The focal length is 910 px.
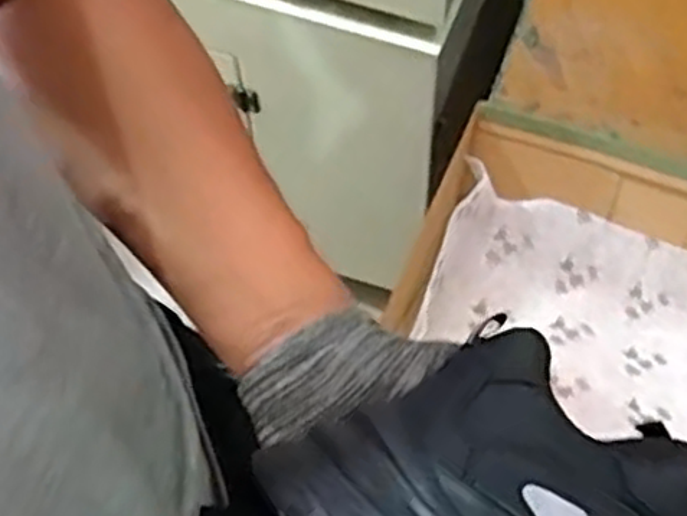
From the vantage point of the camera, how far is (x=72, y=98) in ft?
1.408

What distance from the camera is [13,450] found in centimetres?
30.3

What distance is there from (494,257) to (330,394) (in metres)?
0.362

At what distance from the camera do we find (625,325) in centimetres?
72.0

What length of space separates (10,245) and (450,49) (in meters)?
0.952

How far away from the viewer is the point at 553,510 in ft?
1.053

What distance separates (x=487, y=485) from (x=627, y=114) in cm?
64.6

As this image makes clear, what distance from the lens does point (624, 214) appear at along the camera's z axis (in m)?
0.767

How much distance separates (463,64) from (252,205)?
84.4 cm

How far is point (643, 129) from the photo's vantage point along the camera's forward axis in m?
0.873

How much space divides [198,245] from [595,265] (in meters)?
0.426

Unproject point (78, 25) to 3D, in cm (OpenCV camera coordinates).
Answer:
(-11.3, -10.0, 41.8)

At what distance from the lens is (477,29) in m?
1.215

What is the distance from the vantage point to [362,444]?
32.2 cm

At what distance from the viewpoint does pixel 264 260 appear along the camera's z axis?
16.61 inches

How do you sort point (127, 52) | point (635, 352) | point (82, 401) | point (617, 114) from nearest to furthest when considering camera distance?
point (82, 401), point (127, 52), point (635, 352), point (617, 114)

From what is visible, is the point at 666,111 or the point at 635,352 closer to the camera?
the point at 635,352

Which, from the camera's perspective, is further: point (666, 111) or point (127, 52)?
point (666, 111)

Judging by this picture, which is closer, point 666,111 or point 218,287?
point 218,287

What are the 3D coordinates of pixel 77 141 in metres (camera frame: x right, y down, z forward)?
(-0.118, -0.052, 0.434)

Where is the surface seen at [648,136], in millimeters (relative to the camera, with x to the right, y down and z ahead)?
(298, -120, 871)

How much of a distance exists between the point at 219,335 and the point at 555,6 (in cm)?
67.5

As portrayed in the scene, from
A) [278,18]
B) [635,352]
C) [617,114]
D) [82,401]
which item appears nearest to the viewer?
[82,401]
